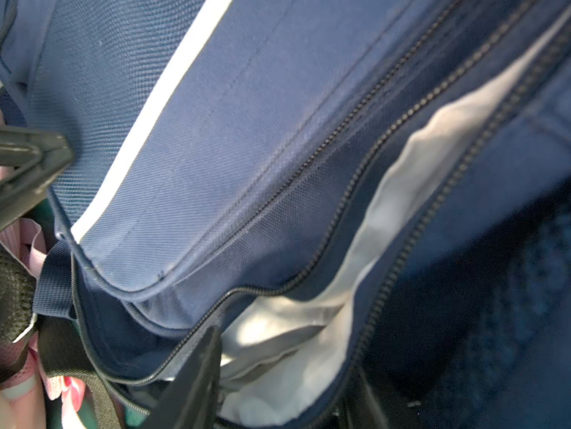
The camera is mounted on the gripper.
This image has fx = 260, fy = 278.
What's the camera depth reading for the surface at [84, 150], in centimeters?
11.2cm
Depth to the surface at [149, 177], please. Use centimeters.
9.7cm
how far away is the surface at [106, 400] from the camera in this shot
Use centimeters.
19.4cm
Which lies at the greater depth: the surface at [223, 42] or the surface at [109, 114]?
the surface at [109, 114]
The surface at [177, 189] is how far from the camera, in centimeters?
9.3cm
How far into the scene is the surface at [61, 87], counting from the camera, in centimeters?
11.5cm
